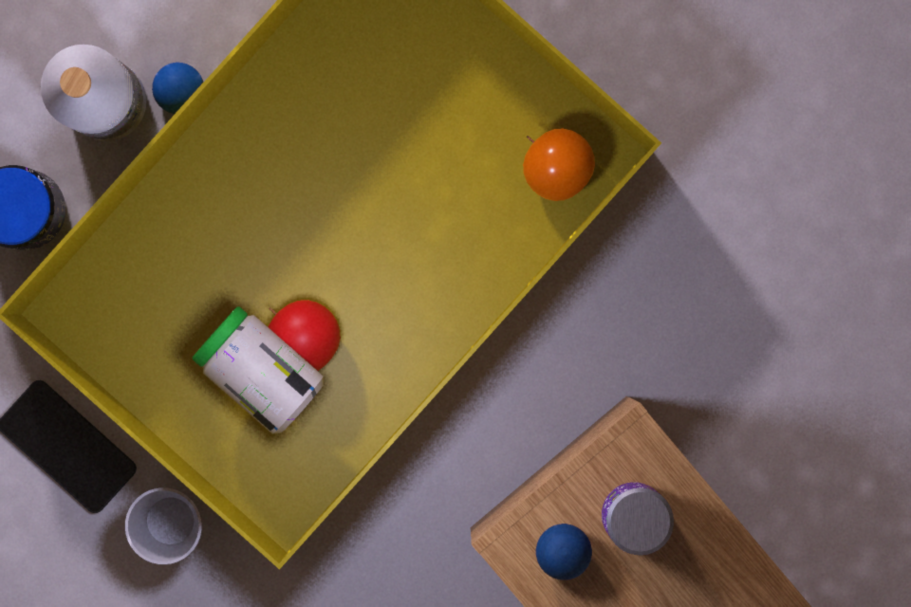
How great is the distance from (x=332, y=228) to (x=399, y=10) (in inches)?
9.82

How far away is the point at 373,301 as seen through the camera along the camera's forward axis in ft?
12.27

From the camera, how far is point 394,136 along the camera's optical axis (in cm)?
374.1

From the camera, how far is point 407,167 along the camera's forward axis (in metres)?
3.74

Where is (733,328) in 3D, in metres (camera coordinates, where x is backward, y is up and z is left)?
(-3.743, -0.028, -0.304)

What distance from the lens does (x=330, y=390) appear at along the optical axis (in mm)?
3740

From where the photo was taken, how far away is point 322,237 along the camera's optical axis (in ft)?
12.27

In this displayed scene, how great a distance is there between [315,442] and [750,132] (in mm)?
586

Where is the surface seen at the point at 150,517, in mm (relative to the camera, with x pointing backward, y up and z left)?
(-3739, -234, 334)

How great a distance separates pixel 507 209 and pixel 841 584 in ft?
1.81

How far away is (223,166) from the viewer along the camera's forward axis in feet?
12.27

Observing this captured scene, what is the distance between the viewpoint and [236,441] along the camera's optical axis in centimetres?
374.0

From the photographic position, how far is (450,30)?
374.1 cm

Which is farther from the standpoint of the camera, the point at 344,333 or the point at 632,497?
the point at 344,333

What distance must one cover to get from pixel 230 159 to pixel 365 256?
183mm

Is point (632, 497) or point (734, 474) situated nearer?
point (632, 497)

